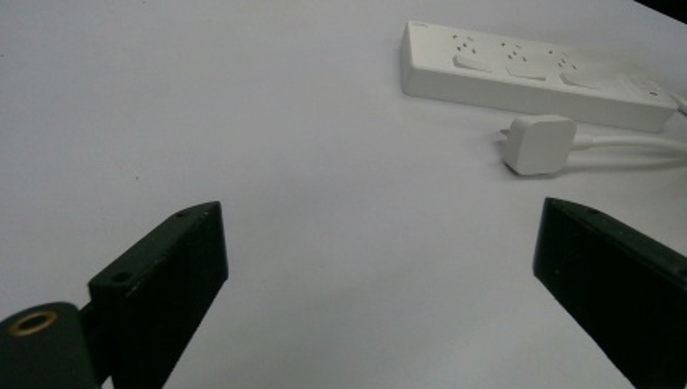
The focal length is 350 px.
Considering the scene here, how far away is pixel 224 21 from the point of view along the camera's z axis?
0.327m

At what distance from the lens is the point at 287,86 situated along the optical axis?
0.267 meters

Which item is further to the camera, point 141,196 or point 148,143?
point 148,143

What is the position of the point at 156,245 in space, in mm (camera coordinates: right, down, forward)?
(-38, 10, 72)

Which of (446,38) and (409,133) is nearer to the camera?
(409,133)

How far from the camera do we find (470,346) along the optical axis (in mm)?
151

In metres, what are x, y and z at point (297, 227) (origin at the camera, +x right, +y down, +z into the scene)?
(-0.024, 0.017, 0.182)

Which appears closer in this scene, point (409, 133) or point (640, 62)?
point (409, 133)

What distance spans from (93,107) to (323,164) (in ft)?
0.506

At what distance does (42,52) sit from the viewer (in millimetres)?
259

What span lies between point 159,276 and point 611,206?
258 mm

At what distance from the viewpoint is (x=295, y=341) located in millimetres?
144

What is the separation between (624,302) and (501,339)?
95mm

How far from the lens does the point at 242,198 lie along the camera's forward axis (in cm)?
19.0

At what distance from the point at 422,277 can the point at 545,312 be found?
2.37 inches

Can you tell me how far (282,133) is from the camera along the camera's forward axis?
23.0 centimetres

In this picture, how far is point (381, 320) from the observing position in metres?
0.154
